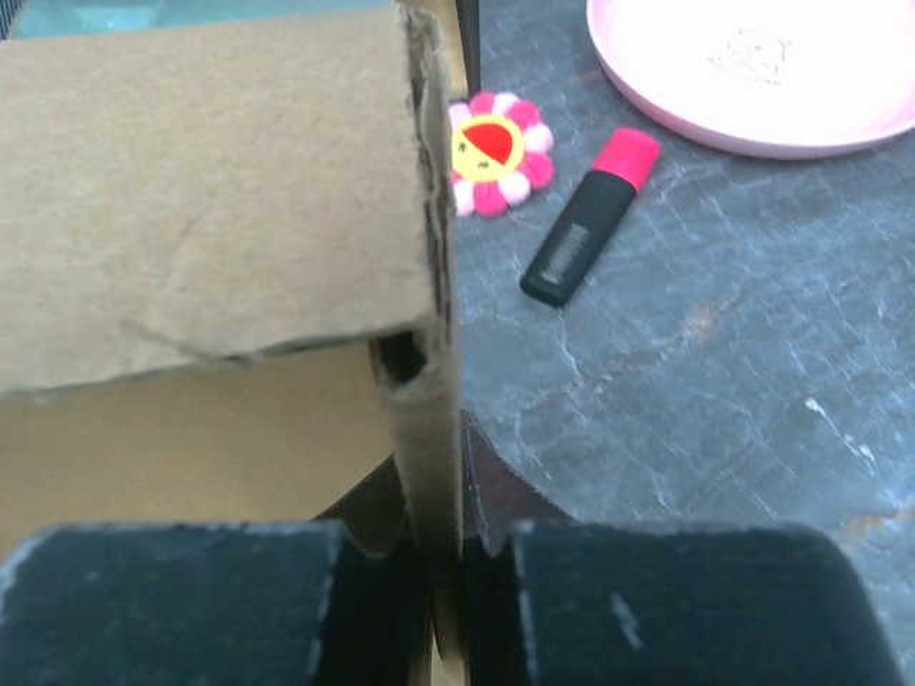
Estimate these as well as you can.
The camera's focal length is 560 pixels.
closest to fingertips? the pink marker located at (608,189) / the box located at (226,293)
Return JSON.
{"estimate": "box"}

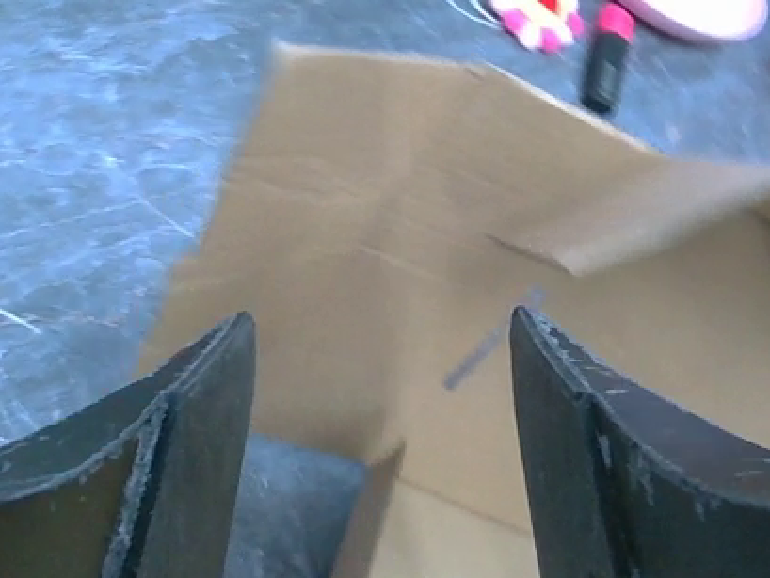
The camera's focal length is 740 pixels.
closest to fingertips? the paper box located at (411,198) / the flower toy located at (533,0)
Return JSON.
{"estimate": "paper box"}

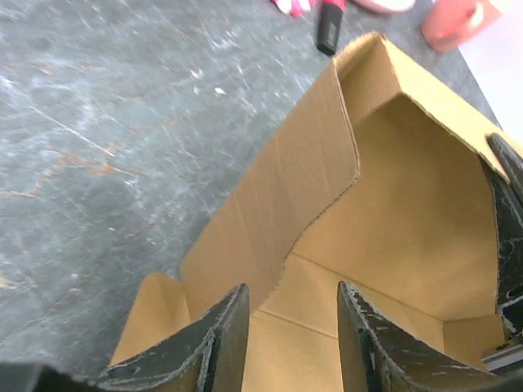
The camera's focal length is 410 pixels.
closest to fingertips? the pink marker located at (331,33) / the paper box located at (366,191)
Return JSON.
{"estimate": "paper box"}

